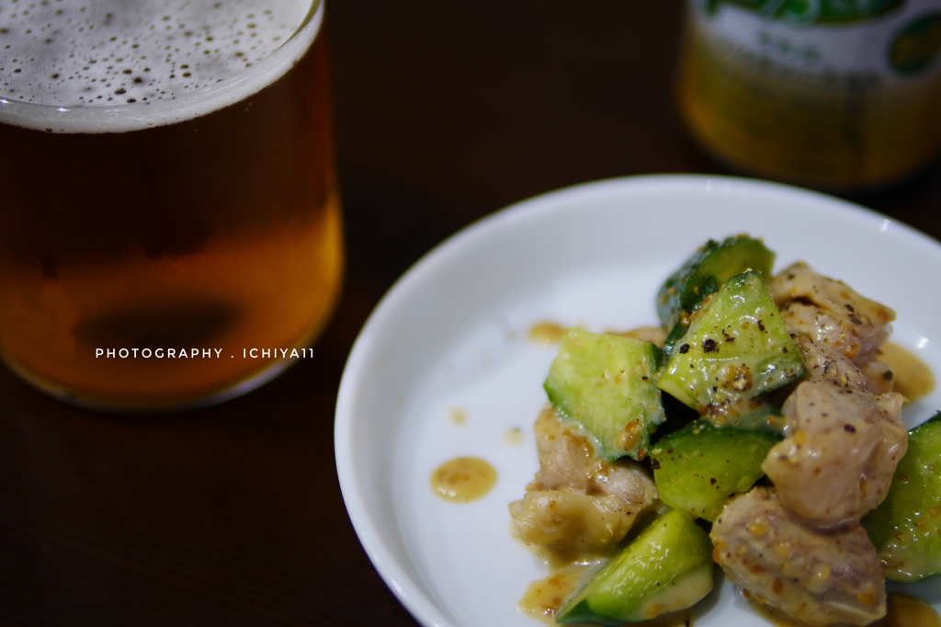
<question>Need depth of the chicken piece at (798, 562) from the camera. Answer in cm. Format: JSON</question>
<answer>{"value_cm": 26.9}</answer>
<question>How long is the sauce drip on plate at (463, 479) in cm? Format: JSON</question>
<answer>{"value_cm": 1.5}</answer>
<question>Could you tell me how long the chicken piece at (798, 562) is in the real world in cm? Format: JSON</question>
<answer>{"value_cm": 3.6}</answer>
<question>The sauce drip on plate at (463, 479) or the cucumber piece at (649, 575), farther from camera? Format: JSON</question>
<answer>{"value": "sauce drip on plate"}</answer>
